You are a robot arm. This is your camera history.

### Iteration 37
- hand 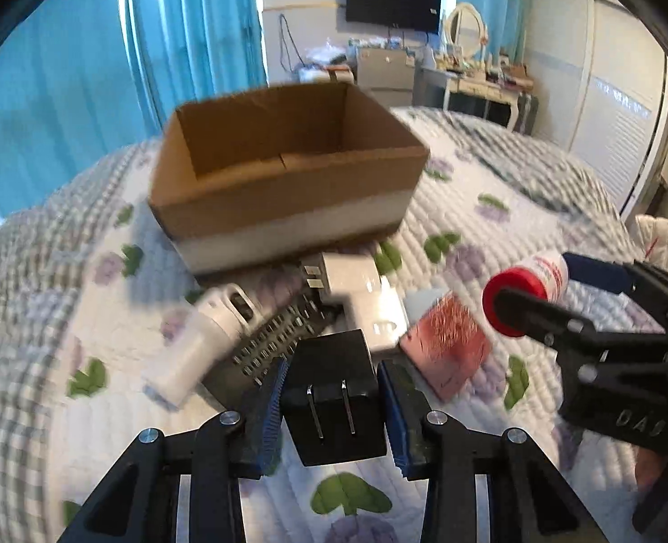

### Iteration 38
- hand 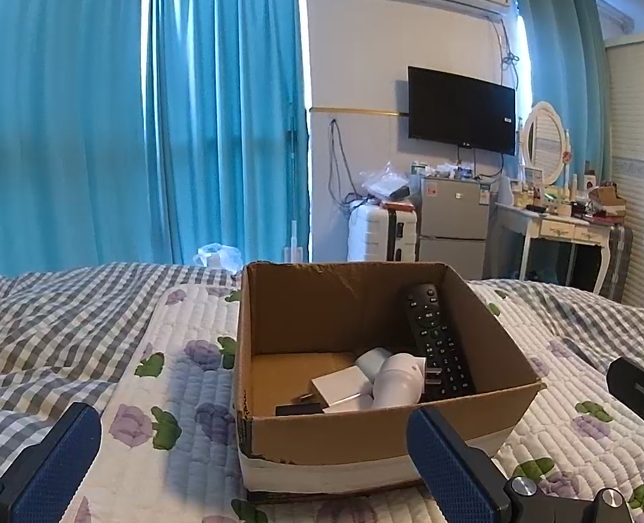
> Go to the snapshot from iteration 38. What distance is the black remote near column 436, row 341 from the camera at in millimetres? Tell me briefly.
Somewhere near 346 mm.
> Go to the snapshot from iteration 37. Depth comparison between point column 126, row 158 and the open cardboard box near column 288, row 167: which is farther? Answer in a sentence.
The farther one is point column 126, row 158.
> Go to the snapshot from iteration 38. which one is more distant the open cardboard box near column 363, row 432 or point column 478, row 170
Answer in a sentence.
The farther one is point column 478, row 170.
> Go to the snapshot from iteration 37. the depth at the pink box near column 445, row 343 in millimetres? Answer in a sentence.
It's 205 mm away.
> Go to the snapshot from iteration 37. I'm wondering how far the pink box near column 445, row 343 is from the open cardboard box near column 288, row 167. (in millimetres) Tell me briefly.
Just about 176 mm.
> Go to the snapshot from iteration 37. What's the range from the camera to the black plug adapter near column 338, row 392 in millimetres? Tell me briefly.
About 90 mm from the camera.
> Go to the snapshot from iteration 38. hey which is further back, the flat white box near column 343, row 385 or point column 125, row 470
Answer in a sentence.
The flat white box near column 343, row 385, it's more distant.
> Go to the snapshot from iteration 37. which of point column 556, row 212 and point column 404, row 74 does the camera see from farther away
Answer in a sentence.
Point column 404, row 74 is further.
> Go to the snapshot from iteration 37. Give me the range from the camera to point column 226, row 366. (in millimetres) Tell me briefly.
Estimated at 184 mm.
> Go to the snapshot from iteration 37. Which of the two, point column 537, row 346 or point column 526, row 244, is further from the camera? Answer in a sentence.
Point column 526, row 244 is further.
